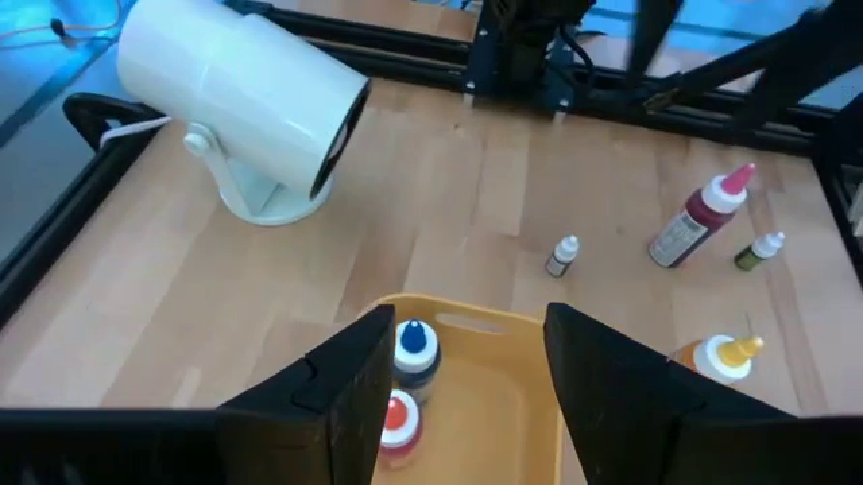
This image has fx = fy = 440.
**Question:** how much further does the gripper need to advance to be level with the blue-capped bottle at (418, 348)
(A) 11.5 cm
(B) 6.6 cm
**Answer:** A

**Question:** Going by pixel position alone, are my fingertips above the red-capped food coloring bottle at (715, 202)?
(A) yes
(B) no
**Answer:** B

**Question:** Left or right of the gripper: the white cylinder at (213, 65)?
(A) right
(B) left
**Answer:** B

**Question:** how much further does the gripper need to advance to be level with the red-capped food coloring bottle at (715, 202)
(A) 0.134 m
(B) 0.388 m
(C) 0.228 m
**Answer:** C

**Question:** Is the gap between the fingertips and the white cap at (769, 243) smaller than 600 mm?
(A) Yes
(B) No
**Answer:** A

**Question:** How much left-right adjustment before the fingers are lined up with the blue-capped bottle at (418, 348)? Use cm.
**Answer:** 2.0 cm to the left

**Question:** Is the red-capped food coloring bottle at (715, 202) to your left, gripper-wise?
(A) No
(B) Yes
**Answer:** A

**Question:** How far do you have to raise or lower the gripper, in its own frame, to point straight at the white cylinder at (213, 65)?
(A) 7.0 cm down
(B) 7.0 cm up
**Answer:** B

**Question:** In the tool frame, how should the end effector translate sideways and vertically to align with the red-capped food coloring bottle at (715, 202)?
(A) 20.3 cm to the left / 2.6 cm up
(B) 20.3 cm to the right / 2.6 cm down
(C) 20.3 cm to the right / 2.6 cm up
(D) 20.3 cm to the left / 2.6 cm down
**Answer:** B

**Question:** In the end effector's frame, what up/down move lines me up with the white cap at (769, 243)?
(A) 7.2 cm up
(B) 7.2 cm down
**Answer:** B

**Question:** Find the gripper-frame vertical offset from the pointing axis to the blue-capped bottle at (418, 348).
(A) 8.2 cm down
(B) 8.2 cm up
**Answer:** A

